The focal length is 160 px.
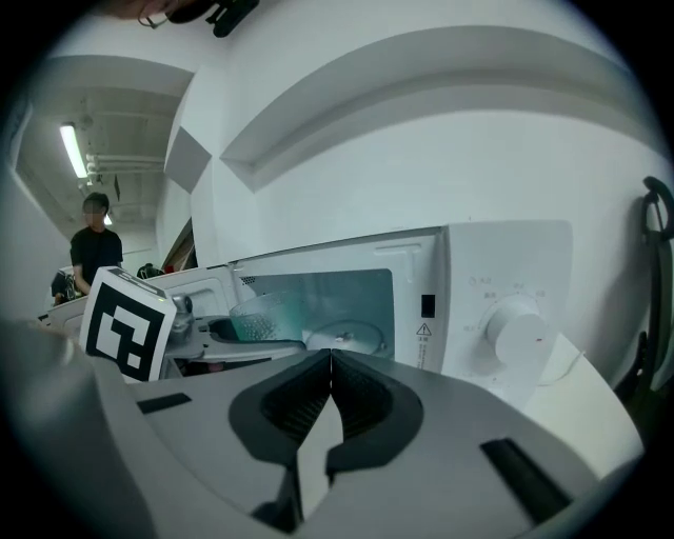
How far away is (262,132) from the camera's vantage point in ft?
1.458

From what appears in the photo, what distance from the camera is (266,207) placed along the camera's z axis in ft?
2.025

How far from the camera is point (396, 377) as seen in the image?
65 mm

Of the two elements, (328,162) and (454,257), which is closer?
(454,257)

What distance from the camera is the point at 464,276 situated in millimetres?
82

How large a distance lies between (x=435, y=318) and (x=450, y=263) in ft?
0.200

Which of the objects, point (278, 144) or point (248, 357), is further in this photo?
point (278, 144)

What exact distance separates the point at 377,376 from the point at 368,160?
0.490 m

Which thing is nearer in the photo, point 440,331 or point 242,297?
point 440,331

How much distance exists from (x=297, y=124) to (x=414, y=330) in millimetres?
702

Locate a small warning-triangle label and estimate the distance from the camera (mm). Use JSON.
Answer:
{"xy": [423, 330], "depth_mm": 132}

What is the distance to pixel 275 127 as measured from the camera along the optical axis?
0.442 meters

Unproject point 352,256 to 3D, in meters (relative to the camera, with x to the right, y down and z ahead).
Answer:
(0.015, -0.013, 0.156)

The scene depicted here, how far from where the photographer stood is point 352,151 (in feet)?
1.336

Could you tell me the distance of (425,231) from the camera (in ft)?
0.387

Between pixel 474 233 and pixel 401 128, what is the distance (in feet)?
1.476

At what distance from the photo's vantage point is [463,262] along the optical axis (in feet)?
0.267

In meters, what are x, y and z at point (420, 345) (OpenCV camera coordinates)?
(0.081, 0.074, 0.136)
